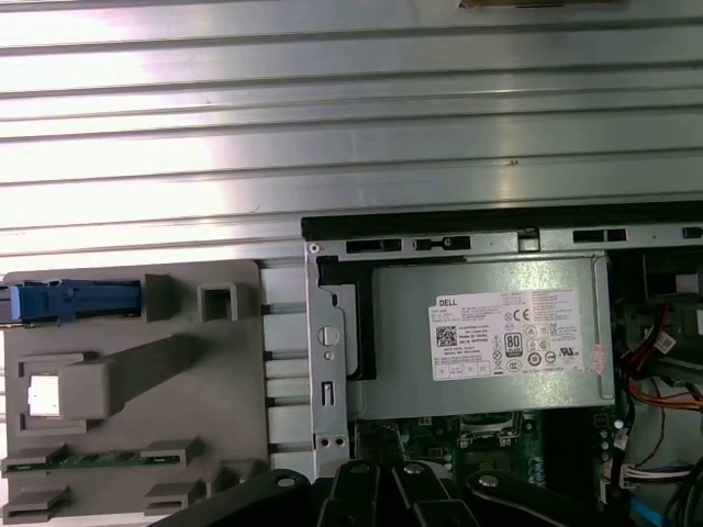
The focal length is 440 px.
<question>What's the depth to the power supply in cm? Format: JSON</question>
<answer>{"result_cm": 21.9}</answer>
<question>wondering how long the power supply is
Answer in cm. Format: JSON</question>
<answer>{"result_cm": 11.9}</answer>
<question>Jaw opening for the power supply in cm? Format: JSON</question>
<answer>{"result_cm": 7.6}</answer>
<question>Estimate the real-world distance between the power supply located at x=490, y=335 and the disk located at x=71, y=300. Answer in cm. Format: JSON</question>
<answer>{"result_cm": 23.4}</answer>
